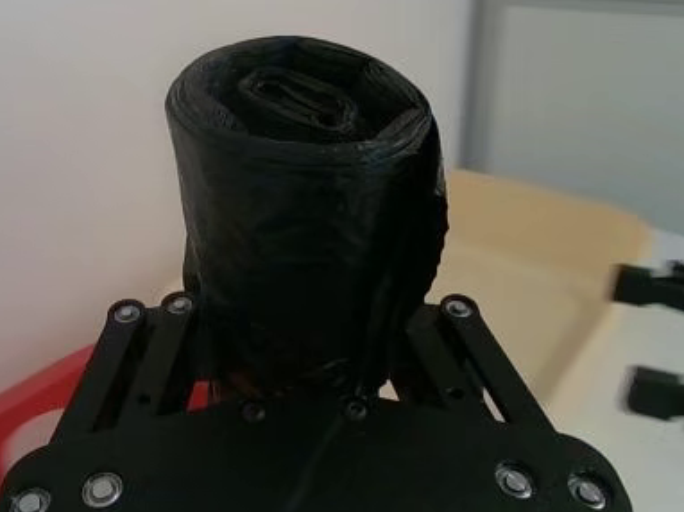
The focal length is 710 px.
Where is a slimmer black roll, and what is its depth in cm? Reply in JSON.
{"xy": [274, 247], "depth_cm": 12.5}
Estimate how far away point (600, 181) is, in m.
0.823
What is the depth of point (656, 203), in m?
0.793
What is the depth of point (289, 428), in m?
0.110
